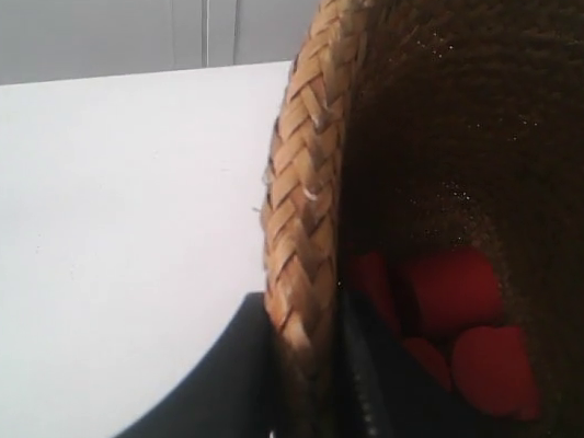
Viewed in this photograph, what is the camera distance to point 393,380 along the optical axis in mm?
82

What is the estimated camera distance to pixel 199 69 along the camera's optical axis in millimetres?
605

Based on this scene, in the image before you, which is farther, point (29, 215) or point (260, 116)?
point (260, 116)

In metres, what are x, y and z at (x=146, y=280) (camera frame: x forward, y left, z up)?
(0.440, 0.117, -0.049)

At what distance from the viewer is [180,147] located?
530 millimetres

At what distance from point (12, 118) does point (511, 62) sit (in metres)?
0.483

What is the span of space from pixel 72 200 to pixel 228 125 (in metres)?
0.169

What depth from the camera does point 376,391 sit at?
7.9cm

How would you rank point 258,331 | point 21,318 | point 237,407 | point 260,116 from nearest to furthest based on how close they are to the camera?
1. point 237,407
2. point 258,331
3. point 21,318
4. point 260,116

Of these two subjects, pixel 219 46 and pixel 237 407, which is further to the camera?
pixel 219 46

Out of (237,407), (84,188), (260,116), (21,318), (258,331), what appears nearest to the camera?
(237,407)

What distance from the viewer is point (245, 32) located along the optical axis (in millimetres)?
596

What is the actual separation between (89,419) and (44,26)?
0.358 meters

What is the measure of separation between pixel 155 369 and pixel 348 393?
0.341 meters

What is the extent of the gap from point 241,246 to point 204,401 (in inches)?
15.55

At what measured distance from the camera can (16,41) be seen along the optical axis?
51.2 centimetres

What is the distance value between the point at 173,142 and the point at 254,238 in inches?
5.35

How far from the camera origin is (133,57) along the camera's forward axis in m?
0.570

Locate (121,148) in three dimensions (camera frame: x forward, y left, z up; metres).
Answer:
(0.518, 0.164, 0.068)

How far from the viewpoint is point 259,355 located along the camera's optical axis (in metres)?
0.090

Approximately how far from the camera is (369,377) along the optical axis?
83 mm

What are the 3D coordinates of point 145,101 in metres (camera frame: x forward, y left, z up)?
(0.560, 0.153, 0.123)
